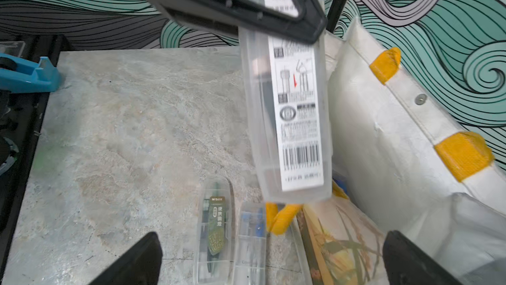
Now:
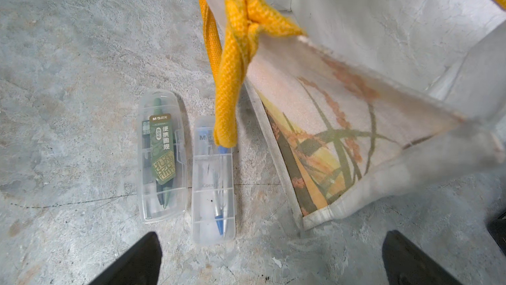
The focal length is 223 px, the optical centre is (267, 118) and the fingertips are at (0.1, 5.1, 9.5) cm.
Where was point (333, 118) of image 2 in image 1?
[354, 234]
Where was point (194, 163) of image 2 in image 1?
[236, 241]
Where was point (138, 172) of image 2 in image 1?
[195, 241]
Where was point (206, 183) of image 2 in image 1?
[244, 260]
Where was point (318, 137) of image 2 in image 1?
[341, 242]
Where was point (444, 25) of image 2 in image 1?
[423, 179]
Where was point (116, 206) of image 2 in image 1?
[175, 267]
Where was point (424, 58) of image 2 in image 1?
[413, 194]
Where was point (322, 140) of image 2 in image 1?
[344, 245]
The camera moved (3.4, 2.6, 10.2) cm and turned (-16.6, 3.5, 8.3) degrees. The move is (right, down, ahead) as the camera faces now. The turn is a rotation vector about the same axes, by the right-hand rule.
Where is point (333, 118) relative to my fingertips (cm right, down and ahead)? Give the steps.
In image 1: (354, 234)
Lens distortion: small, but non-square pixels can throw off triangulation
Depth by eye ≈ 11.9 cm
Right of the camera = (x − centre x) × depth ÷ focal length = (333 − 267) × 11.9 ÷ 223 = 3.5 cm
Down from the camera = (y − centre y) × depth ÷ focal length = (118 − 118) × 11.9 ÷ 223 = 0.0 cm
Offset = (right, down, depth) − fingertips = (3.5, 0.0, 11.9) − (0.1, 5.1, 9.5) = (3.4, -5.1, 2.4) cm
Between the fingers? no
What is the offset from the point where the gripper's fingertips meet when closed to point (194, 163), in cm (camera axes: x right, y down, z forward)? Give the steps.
In image 1: (236, 241)
Lens distortion: small
Without the rotation = (236, 241) rotated by (16.6, -3.5, -8.3) degrees = (238, 171)
Parallax in x = 238 − 194 = 44 px
Pixels from centre = 238 − 267 = -29 px
Depth = (focal length × move right − pixels from centre × move ahead) ÷ parallax = (223 × 3.4 − (-29) × 10.2) ÷ 44 = (758.2 − (-295.8)) ÷ 44 = 1054 ÷ 44 = 24.0 cm
Right of the camera ≈ -7.9 cm
Down from the camera ≈ 4.5 cm
Offset = (right, down, depth) − fingertips = (-7.9, 4.5, 24.0) − (0.1, 5.1, 9.5) = (-8.0, -0.6, 14.5) cm
Between the fingers? no
